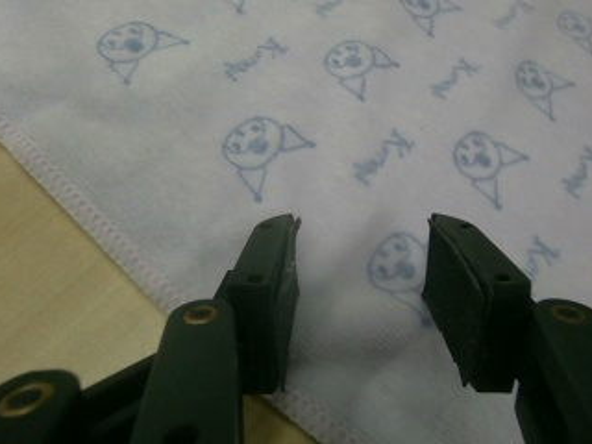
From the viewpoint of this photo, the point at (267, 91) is 16.0 cm away.
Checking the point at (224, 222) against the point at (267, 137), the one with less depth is the point at (224, 222).
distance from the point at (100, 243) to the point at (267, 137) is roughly 6.6 cm
